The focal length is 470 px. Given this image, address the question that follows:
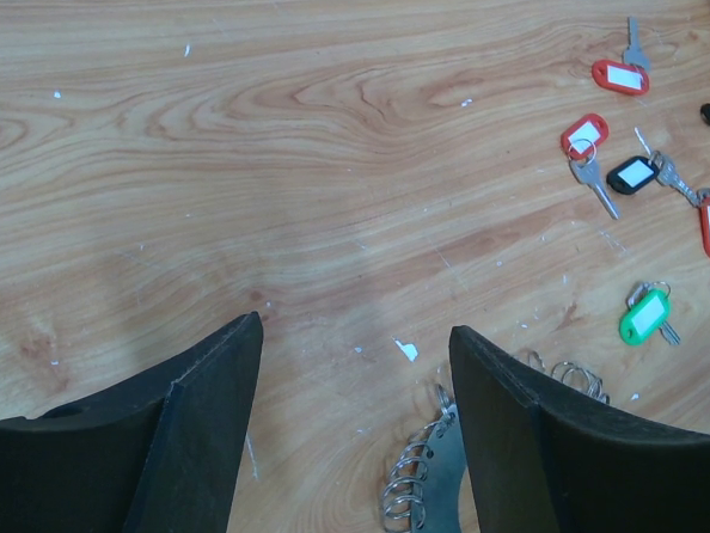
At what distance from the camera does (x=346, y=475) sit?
22.4 cm

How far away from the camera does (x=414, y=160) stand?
272 mm

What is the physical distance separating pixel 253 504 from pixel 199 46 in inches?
8.86

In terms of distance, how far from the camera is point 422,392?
0.247m

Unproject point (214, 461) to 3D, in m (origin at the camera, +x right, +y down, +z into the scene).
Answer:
(-0.031, 0.044, 0.103)

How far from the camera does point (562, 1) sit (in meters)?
0.344

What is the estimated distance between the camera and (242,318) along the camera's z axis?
0.459 feet

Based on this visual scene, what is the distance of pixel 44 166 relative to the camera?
20.3 cm

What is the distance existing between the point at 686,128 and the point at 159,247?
401mm

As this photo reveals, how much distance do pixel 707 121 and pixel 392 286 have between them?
32.6 centimetres

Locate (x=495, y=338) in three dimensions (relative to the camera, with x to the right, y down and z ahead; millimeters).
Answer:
(81, 42, 269)

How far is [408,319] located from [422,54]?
16.4 cm

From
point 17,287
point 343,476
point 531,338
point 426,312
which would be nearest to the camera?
point 17,287

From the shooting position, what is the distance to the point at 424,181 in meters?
0.272

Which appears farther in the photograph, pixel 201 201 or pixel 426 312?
pixel 426 312

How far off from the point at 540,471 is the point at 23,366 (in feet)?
0.654

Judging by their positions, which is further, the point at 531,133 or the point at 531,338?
the point at 531,133

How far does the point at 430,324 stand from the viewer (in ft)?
0.839

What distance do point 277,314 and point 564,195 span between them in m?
0.207

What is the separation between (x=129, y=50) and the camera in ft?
0.740

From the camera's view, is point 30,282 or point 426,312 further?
point 426,312

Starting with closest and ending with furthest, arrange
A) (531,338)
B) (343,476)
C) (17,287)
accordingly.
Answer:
(17,287) < (343,476) < (531,338)

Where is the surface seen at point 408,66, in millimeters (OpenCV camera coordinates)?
(32, -121, 283)
